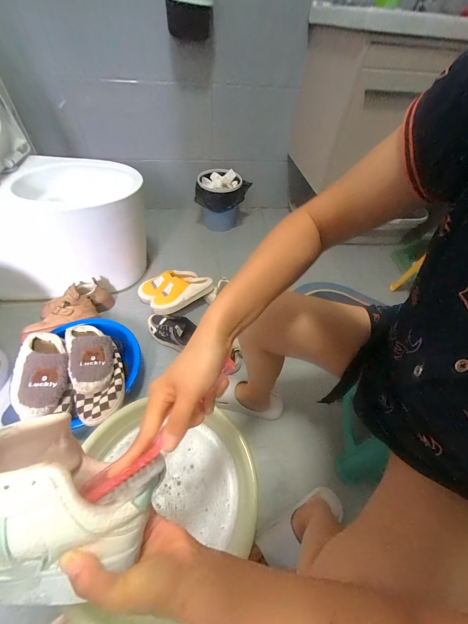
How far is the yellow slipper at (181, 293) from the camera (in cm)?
94.7
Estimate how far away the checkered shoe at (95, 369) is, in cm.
68.1
